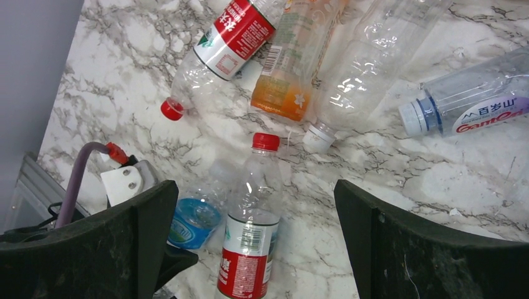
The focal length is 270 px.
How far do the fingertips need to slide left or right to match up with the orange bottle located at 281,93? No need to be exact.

Right by 1 in.

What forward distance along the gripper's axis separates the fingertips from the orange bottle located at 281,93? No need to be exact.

6 in.

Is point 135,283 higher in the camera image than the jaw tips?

No.

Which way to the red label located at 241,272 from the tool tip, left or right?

Left.

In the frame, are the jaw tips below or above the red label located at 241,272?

Above.

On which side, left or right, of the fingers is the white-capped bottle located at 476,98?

Right.

